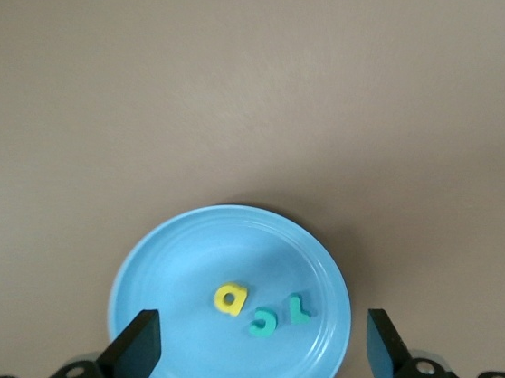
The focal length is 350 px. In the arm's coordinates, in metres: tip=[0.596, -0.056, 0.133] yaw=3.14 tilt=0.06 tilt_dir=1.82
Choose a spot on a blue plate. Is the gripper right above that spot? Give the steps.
Blue plate: pixel (176, 261)
Where the gripper would land: (272, 236)
Error right in the image ≈ -0.083 m
Error up in the image ≈ -0.021 m
Image right, in the arm's axes = (cos(yaw), sin(yaw)) = (cos(3.14), sin(3.14)) = (-1.000, 0.002)
Image up, in the arm's axes = (-sin(yaw), cos(yaw)) = (-0.002, -1.000)
Move = error right × image right + error up × image up = -0.083 × (-1.000, 0.002) + (-0.021) × (-0.002, -1.000) = (0.083, 0.021) m
New position = tip + move = (0.596, -0.056) + (0.083, 0.021) = (0.679, -0.035) m
Distance to move = √(0.083² + 0.021²) = 0.086 m
Lined up (within 0.02 m)? 0.086 ≥ 0.02, so no
